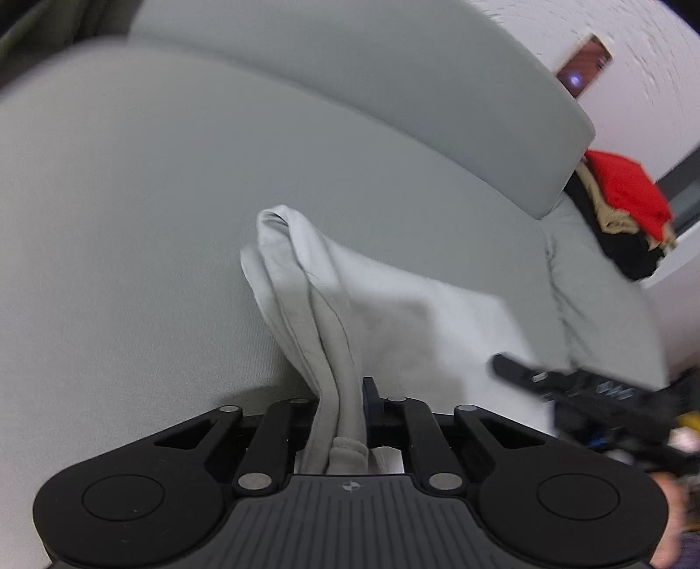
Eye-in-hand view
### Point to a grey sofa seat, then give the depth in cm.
column 131, row 218, 15 centimeters

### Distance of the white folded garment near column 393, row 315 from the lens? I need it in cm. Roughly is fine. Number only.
19

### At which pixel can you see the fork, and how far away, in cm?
not visible

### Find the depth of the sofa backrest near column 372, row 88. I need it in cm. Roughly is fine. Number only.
35

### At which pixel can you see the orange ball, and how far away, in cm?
orange ball not found

